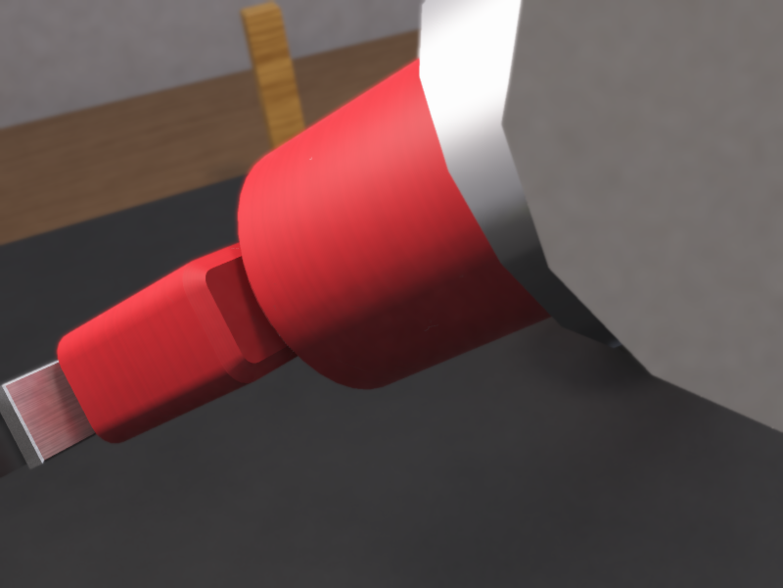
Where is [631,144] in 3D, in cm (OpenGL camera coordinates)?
(3.4, 2.1, -15.1)

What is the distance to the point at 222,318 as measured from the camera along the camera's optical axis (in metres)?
0.228

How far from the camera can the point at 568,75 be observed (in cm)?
14.8

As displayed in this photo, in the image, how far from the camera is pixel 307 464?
0.508 meters

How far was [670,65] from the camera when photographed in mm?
143

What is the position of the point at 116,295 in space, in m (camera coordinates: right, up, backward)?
(-0.171, -0.001, -0.673)

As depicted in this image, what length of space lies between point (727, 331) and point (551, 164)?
37 millimetres

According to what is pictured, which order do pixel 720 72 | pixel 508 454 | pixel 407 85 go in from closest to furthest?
pixel 720 72 < pixel 407 85 < pixel 508 454

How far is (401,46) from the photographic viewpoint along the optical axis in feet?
9.519

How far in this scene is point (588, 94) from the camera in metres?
0.149

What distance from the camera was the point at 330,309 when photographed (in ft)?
0.742

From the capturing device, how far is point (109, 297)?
67.3cm

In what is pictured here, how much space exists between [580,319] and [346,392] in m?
0.361

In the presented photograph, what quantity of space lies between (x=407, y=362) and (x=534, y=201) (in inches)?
3.28

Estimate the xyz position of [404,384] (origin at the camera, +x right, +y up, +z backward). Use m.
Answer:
(0.007, -0.046, -0.550)

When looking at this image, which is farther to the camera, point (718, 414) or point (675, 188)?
point (718, 414)

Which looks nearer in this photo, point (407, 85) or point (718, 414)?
point (407, 85)

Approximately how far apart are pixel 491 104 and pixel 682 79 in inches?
1.81

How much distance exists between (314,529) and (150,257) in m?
0.299

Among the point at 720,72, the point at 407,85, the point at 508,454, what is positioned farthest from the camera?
the point at 508,454

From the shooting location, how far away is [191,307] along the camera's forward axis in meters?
0.227

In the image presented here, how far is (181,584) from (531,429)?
0.566 ft

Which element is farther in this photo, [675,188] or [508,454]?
[508,454]
